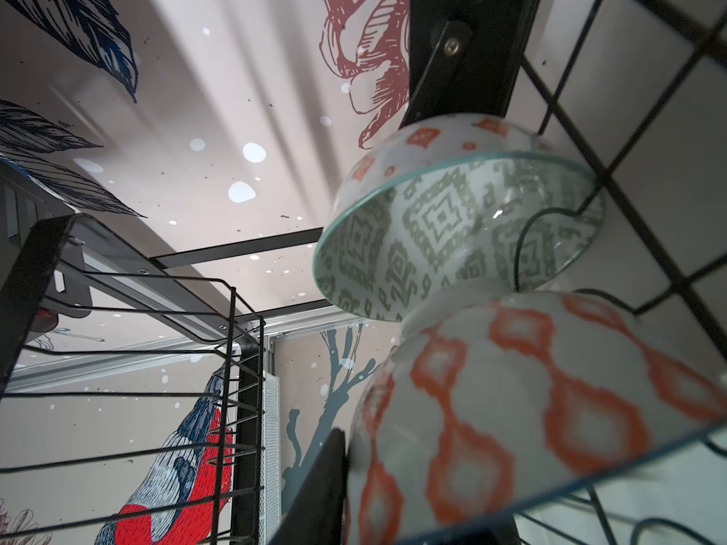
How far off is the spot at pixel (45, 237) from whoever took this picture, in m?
I'd say 0.145 meters.
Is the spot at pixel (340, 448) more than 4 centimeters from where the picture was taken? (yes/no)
Yes
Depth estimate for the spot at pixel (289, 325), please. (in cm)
The depth is 66.1 centimeters.
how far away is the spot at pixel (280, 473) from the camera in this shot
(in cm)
The depth is 57.5 centimeters.
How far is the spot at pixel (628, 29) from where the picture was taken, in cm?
7.5 centimeters from the camera.
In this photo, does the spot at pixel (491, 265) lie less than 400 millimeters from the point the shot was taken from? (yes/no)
Yes
